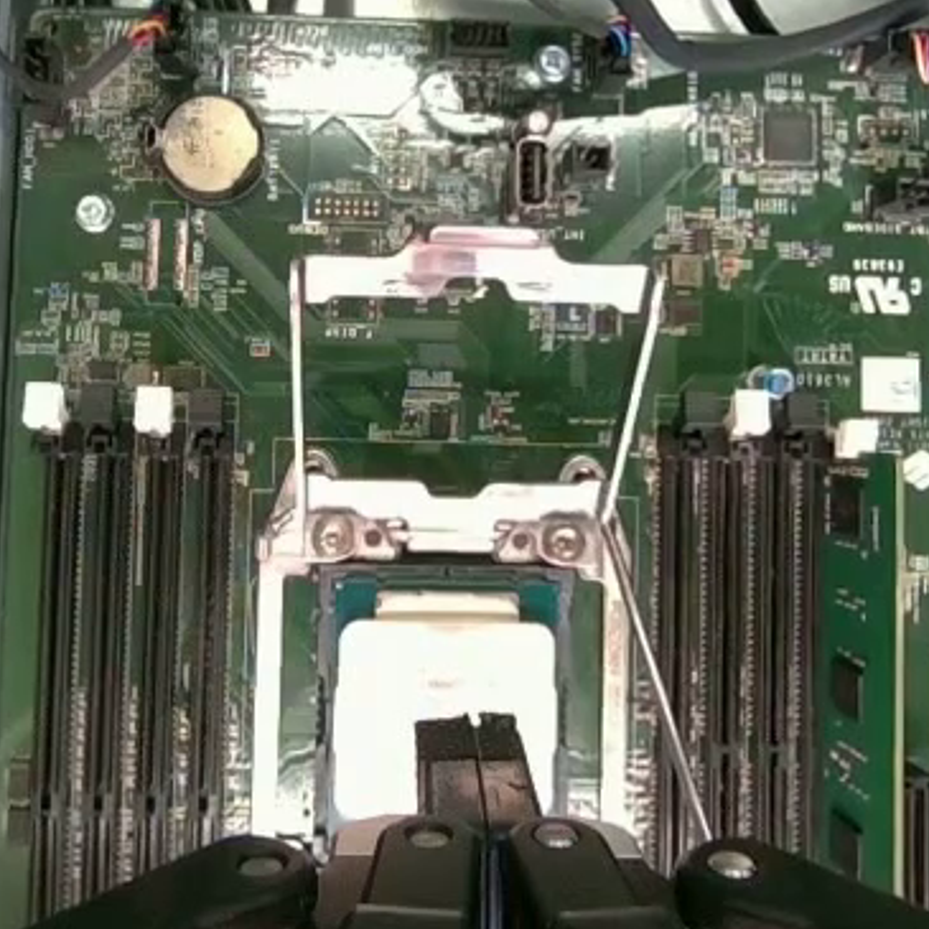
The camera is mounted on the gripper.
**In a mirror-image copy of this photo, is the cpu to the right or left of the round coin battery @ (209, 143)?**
Left

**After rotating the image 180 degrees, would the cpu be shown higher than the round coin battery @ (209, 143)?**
Yes

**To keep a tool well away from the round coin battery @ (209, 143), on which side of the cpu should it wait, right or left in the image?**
Right

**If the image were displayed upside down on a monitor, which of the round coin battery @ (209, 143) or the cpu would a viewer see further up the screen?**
The cpu

